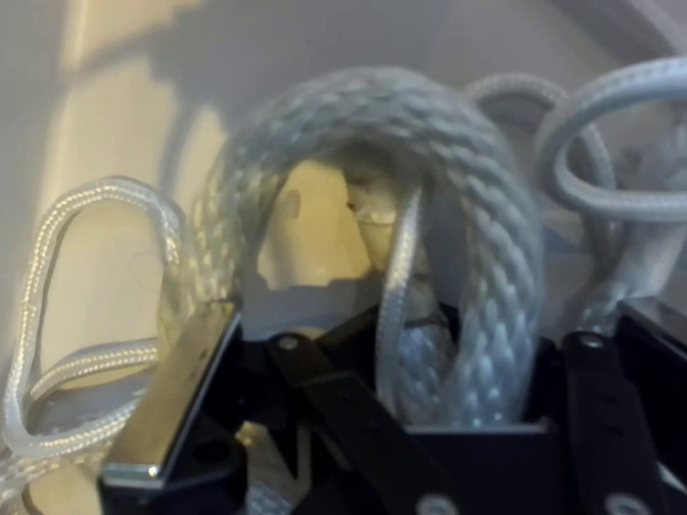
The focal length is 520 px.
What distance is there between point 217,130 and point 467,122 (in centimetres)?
7.4

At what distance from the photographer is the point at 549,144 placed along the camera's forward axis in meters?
0.132

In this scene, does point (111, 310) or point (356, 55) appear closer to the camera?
point (356, 55)

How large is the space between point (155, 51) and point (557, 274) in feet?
0.449

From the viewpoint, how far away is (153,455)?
0.281ft

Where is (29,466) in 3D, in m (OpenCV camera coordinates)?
(-0.109, 0.073, 0.177)

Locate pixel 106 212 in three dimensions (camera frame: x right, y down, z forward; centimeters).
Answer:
(-7.7, -1.5, 16.7)

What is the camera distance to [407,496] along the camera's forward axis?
0.073m

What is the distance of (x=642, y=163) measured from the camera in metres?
0.148

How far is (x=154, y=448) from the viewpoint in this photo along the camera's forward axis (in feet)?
0.287

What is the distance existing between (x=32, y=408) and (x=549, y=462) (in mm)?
174

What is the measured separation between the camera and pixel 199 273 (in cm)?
14.2

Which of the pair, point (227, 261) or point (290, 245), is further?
point (290, 245)

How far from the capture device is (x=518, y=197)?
0.129 m

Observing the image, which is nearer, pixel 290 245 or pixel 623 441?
pixel 623 441

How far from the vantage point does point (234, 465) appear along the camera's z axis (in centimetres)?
8.8

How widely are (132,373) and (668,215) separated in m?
0.169

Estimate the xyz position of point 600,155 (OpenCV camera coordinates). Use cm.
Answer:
(6.9, -2.7, 14.5)

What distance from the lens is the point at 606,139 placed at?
0.500 feet

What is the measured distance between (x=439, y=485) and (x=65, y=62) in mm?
154

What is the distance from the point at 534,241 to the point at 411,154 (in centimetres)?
3.7

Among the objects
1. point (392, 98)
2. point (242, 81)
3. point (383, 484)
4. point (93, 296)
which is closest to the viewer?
point (383, 484)

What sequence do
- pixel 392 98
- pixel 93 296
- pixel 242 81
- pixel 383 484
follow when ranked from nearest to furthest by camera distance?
pixel 383 484, pixel 392 98, pixel 242 81, pixel 93 296
